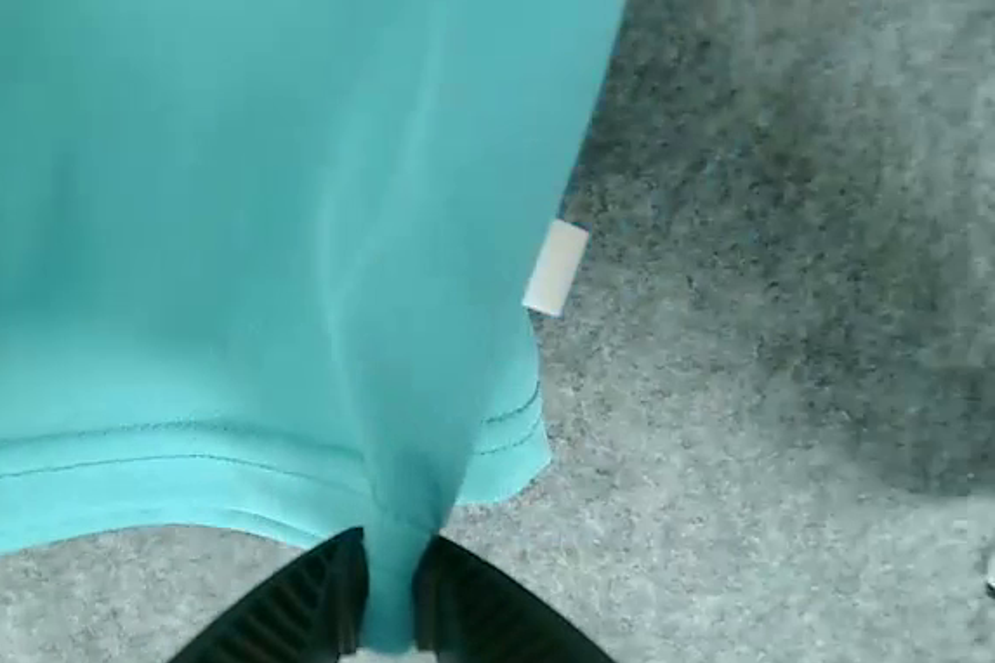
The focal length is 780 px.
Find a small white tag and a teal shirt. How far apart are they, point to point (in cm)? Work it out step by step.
Small white tag: at (556, 268), depth: about 16.9 cm
Teal shirt: at (198, 228), depth: about 14.6 cm
Gap across the image: about 7.0 cm
Depth gap = 16.9 - 14.6 = 2.3 cm
Total distance = sqrt(gap across the image^2 + depth gap^2) = sqrt(7.0^2 + 2.3^2) = 7.4 cm
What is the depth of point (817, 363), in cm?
18.5
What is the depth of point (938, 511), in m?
0.205
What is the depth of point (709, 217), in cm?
17.0
